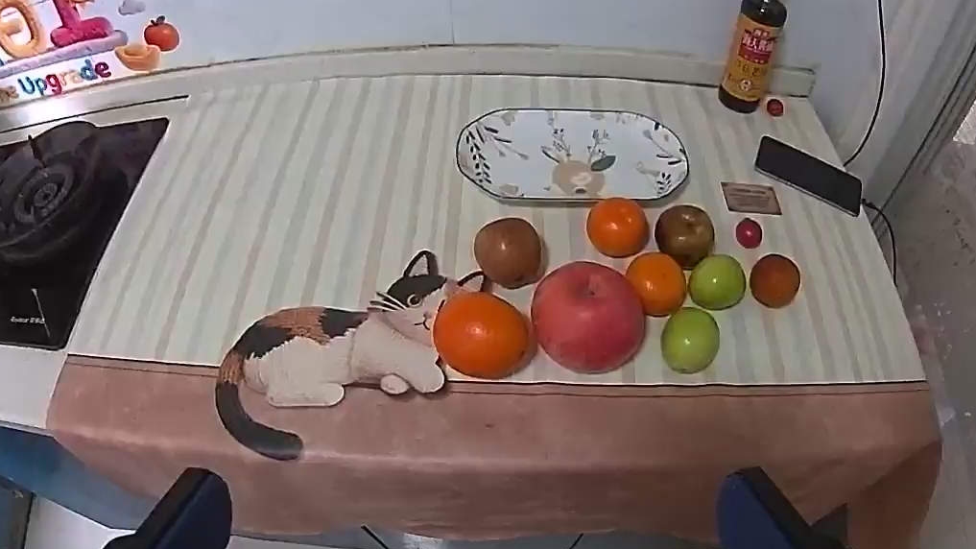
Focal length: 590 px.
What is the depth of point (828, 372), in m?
0.517
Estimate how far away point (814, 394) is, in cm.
50.5
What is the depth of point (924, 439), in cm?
47.0
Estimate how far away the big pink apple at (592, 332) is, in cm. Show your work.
Physical span: about 10.0 cm
Edge pixels: (569, 263), (605, 371)
Apparent span = sqrt((605 - 569)^2 + (371 - 263)^2) = 114 px
Distance = focal length * physical span / apparent span = 590 * 10.0 / 114 = 51.8 cm
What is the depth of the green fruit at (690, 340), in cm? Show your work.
Physical span: about 5.9 cm
Edge pixels: (690, 307), (690, 372)
Apparent span = 372 - 307 = 65 px
Distance = focal length * physical span / apparent span = 590 * 5.9 / 65 = 53.6 cm
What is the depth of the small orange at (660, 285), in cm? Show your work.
Physical span: about 6.4 cm
Edge pixels: (642, 252), (674, 310)
Apparent span = sqrt((674 - 642)^2 + (310 - 252)^2) = 66 px
Distance = focal length * physical span / apparent span = 590 * 6.4 / 66 = 57.2 cm
